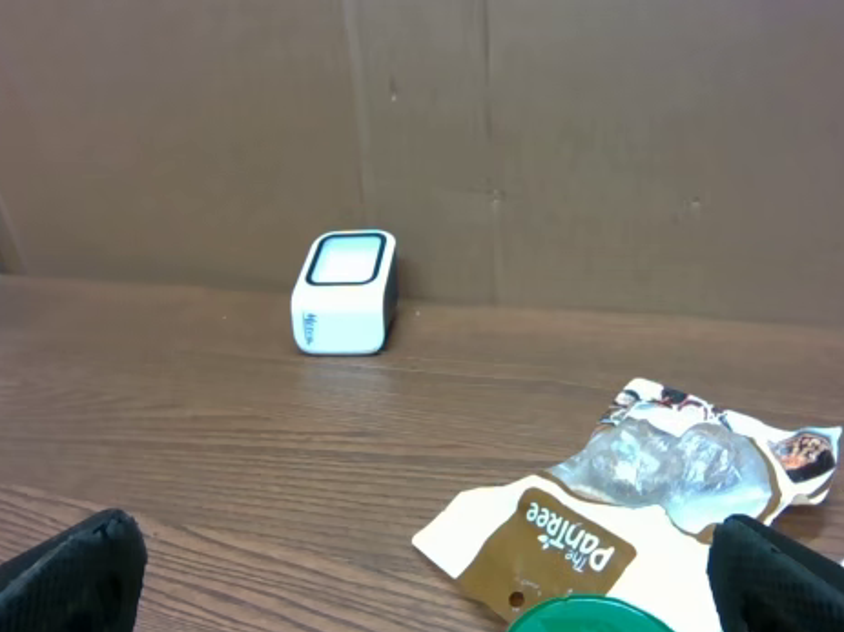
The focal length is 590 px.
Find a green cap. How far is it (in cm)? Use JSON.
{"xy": [584, 625], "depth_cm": 19.0}
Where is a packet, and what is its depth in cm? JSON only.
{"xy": [591, 529], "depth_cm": 29.4}
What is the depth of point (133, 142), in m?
0.742
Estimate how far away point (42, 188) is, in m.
0.840
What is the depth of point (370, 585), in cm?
31.7
